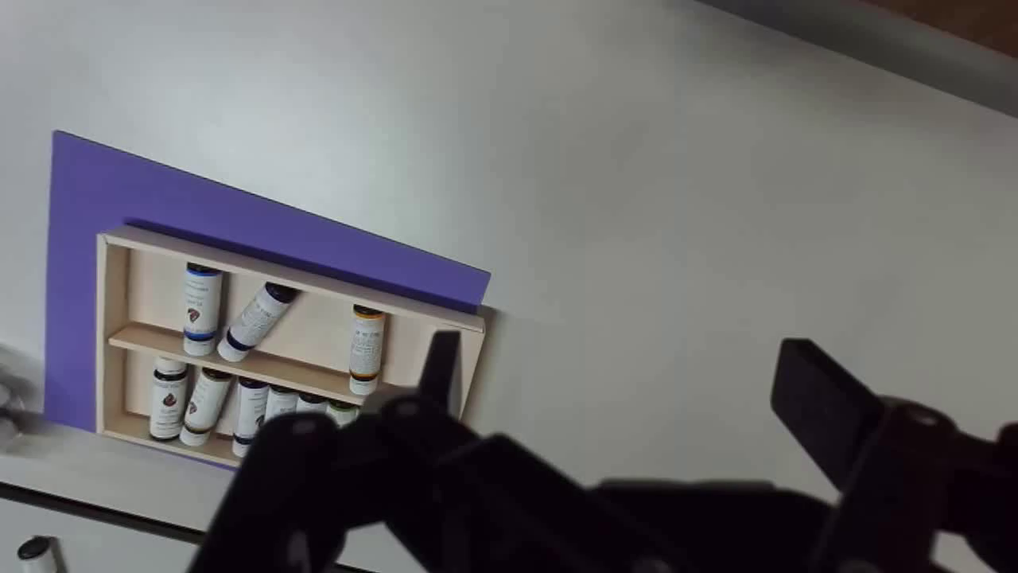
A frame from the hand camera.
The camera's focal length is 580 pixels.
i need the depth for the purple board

43 centimeters

